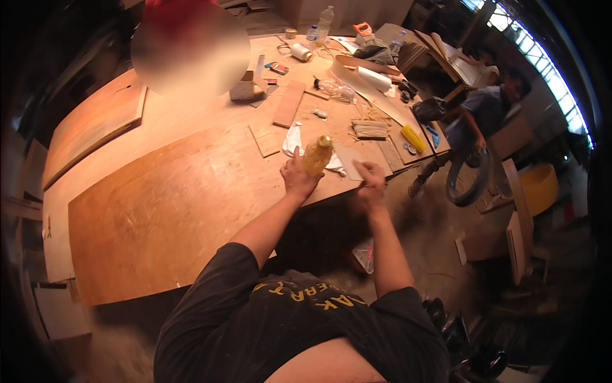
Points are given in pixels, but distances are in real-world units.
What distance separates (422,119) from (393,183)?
83.5 centimetres

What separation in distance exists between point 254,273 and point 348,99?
0.967 metres

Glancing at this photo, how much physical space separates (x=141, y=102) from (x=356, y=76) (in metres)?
1.230

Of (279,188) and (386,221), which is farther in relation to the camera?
(279,188)

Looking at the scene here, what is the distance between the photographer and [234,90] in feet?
2.570

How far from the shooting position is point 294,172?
1.819 ft

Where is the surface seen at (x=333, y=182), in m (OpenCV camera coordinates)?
(0.120, -0.046, 0.795)

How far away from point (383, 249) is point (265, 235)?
277 mm

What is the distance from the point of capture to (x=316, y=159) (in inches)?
20.70

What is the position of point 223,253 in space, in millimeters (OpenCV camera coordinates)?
(-145, 110, 325)

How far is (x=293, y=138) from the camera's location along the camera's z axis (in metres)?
0.833

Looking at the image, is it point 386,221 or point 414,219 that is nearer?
point 386,221

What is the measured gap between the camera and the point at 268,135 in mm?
811

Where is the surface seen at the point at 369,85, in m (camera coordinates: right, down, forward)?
(0.377, -0.620, 0.967)

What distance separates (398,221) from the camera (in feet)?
5.587

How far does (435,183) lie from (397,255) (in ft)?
6.502

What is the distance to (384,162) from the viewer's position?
0.876m

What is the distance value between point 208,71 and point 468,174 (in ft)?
9.948

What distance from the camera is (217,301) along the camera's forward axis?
21.5cm

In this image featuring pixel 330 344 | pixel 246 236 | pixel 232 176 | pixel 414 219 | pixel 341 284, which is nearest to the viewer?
pixel 330 344

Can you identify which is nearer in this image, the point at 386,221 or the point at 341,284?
the point at 386,221

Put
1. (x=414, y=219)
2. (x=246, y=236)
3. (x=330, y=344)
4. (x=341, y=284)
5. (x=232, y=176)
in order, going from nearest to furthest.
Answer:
1. (x=330, y=344)
2. (x=246, y=236)
3. (x=232, y=176)
4. (x=341, y=284)
5. (x=414, y=219)

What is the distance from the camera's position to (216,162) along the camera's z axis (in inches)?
28.65
